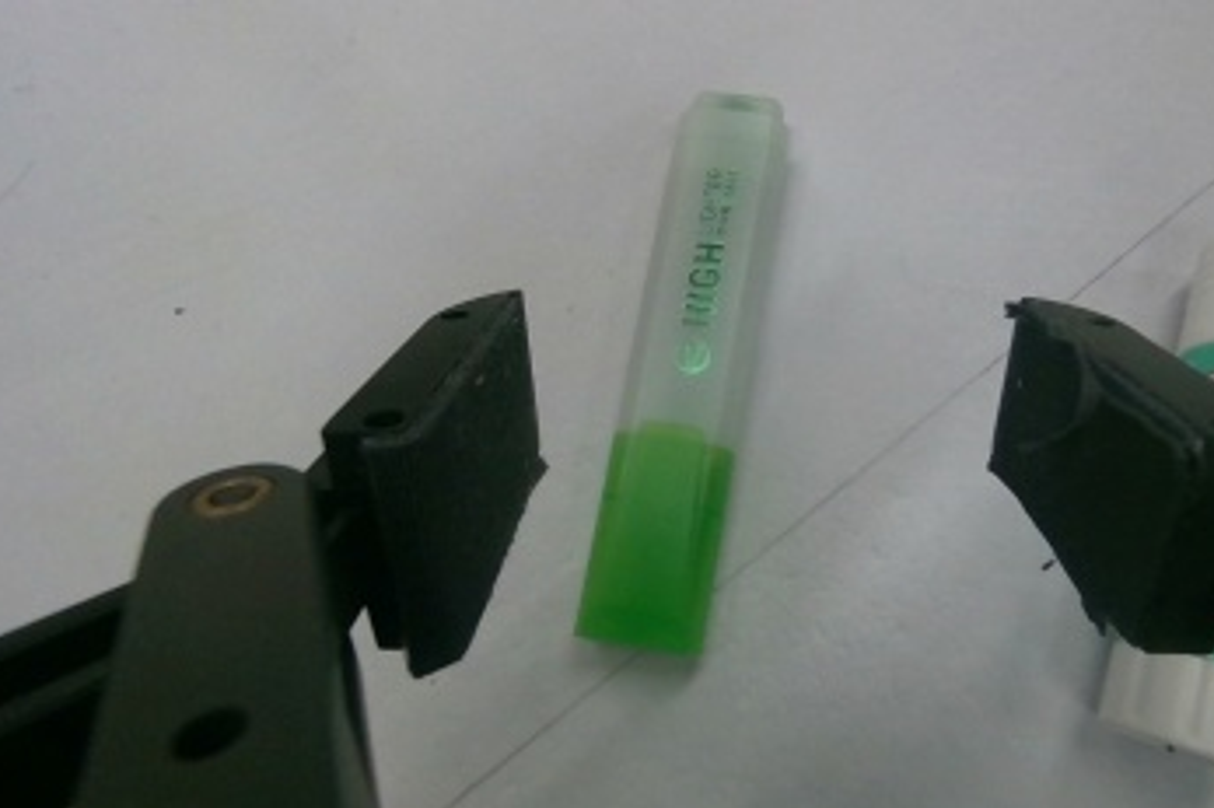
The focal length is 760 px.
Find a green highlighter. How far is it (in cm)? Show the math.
Location: (683, 421)
Edges: (637, 650), (741, 97)
Size in the image = sqrt((741 - 637)^2 + (650 - 97)^2) = 563 px
Physical size: about 11.5 cm
Distance from the camera = focal length * physical size / size in the image = 760 * 11.5 / 563 = 15.5 cm
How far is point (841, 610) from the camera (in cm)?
14.6
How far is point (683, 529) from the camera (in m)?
0.137
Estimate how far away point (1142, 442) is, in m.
0.081
